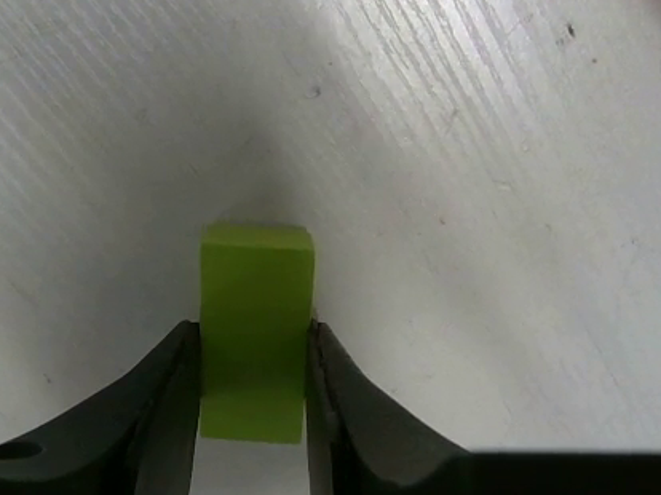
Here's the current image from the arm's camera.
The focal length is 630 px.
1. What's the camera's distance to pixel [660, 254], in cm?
15.3 centimeters
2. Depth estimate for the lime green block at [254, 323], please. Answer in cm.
13.6 centimeters
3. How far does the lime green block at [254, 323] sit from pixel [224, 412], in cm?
2.5 centimeters
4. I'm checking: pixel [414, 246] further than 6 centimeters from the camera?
Yes
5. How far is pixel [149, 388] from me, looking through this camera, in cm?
9.8 centimeters
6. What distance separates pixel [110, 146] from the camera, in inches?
5.2 inches
